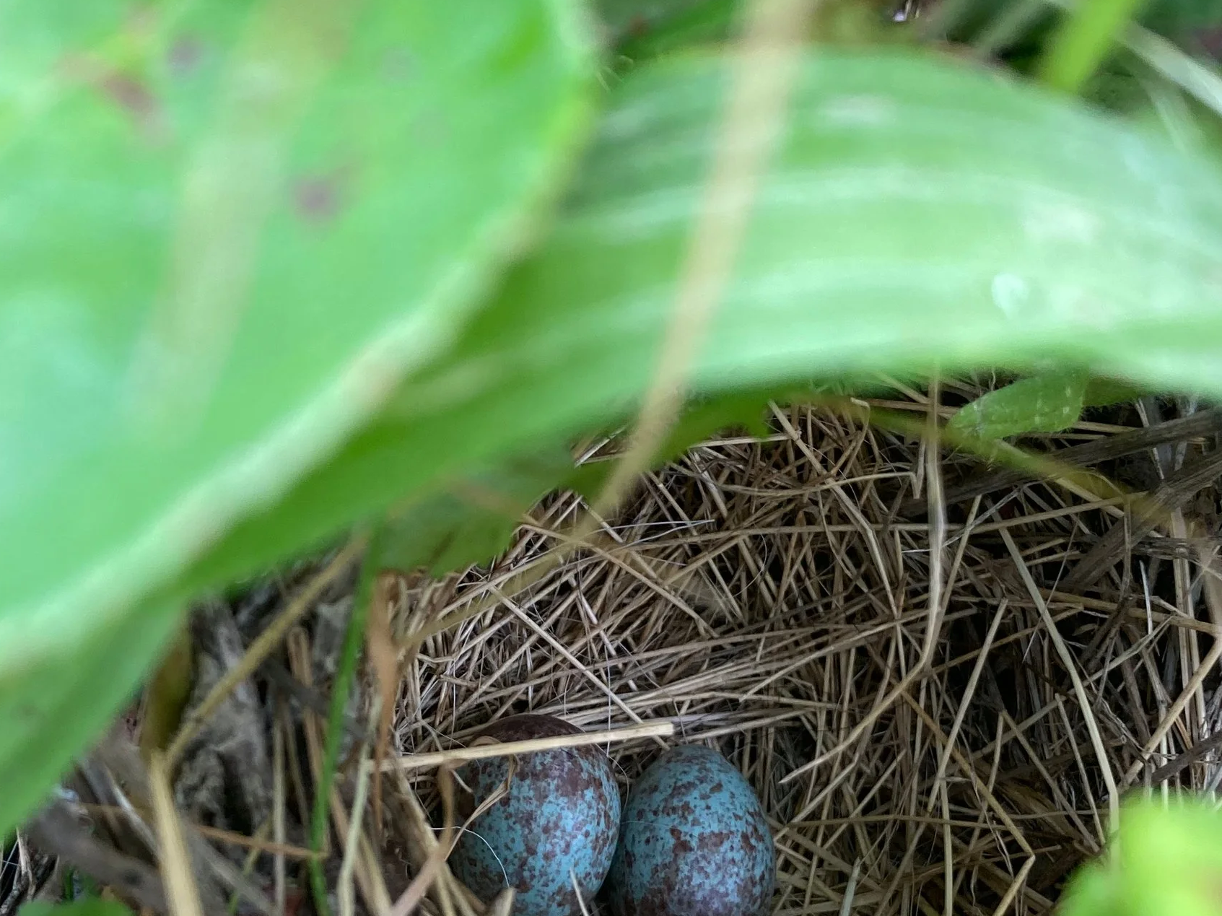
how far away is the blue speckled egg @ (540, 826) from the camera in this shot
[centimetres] 16.2
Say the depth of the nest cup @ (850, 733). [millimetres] 174
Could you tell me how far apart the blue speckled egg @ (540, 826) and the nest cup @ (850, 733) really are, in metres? 0.032
